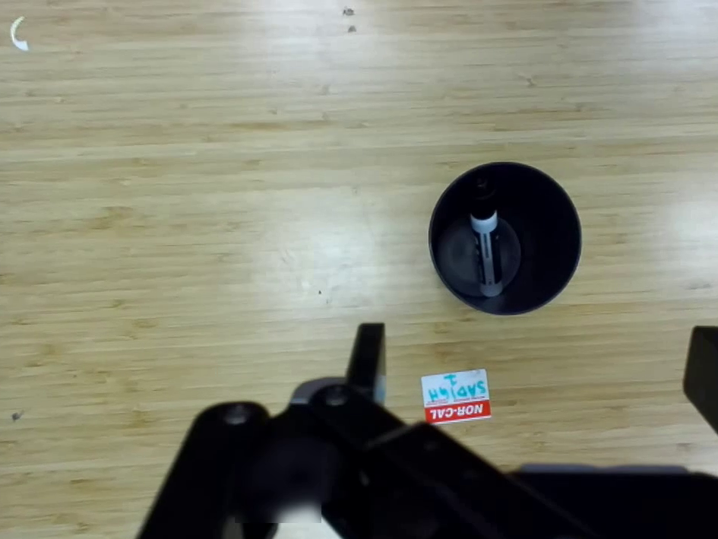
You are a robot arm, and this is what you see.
### Tell me the width of the small red-white sticker in the real world.
[A] 0.4 inches [B] 2.1 inches [C] 0.7 inches [D] 1.2 inches
[B] 2.1 inches

### Which is the closer of the two, the small red-white sticker or the marker at (x=484, y=219)?
[A] the marker [B] the small red-white sticker
[A] the marker

